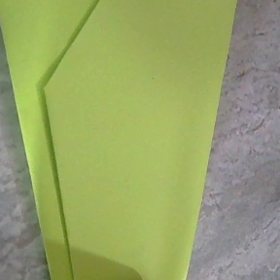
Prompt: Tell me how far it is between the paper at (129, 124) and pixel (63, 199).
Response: Straight line: 2.1 cm.

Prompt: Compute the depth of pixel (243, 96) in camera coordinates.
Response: Looks like 10.8 cm.

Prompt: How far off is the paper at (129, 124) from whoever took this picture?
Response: Approximately 8.3 cm.

